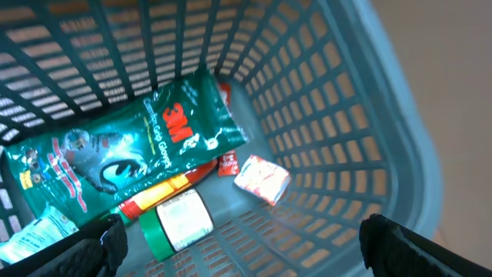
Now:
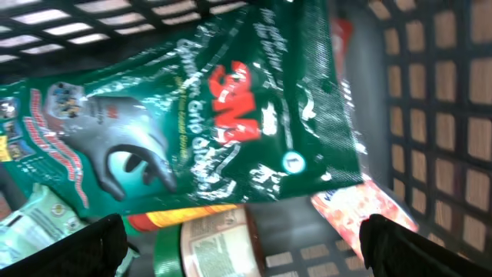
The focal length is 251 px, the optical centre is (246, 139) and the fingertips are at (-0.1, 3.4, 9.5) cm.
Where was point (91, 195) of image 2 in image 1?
[89, 200]
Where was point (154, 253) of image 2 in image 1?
[142, 226]
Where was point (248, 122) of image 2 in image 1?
[186, 129]
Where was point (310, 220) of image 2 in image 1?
[238, 198]
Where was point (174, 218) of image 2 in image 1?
[151, 198]
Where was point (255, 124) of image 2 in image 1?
[190, 128]
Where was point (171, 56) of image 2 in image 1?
[140, 107]
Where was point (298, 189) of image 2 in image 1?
[217, 153]
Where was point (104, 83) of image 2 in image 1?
[100, 127]
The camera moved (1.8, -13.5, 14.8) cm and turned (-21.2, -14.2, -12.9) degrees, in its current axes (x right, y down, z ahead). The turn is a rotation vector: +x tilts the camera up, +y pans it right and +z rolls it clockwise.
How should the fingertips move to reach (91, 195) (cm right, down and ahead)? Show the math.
In image 1: (89, 200)
Lens distortion: small
Corrected for the turn = (89, 200) rotated by (21.2, 14.2, 12.9) degrees = (167, 78)
Shift in y = 78 - 195 = -117 px
Pixels from centre = 78 - 139 = -61 px
Depth = (focal length * move down - pixels from centre * move ahead) / shift = (251 * (-13.5) - (-61) * 14.8) / (-117) = (-3388.5 - (-902.8)) / (-117) = -2485.7 / (-117) = 21.2 cm
Right of the camera: about -13.3 cm
Down from the camera: about 4.8 cm
Offset = (right, down, depth) - fingertips = (-13.3, 4.8, 21.2) - (-0.1, 3.4, 9.5) = (-13.2, 1.4, 11.7) cm
Between the fingers? no
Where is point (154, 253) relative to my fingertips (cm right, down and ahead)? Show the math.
In image 1: (142, 226)
Lens distortion: small
Corrected for the turn = (142, 226) rotated by (21.2, 14.2, 12.9) degrees = (207, 112)
Shift in y = 112 - 253 = -141 px
Pixels from centre = 112 - 139 = -27 px
Depth = (focal length * move down - pixels from centre * move ahead) / shift = (251 * (-13.5) - (-27) * 14.8) / (-141) = (-3388.5 - (-399.6)) / (-141) = -2988.9 / (-141) = 21.2 cm
Right of the camera = (x - centre x) * depth / focal length = (154 - 246) * 21.2 / 251 = -7.8 cm
Down from the camera = (y - centre y) * depth / focal length = (253 - 139) * 21.2 / 251 = 9.6 cm
Offset = (right, down, depth) - fingertips = (-7.8, 9.6, 21.2) - (-0.1, 3.4, 9.5) = (-7.7, 6.2, 11.7) cm
Between the fingers? no
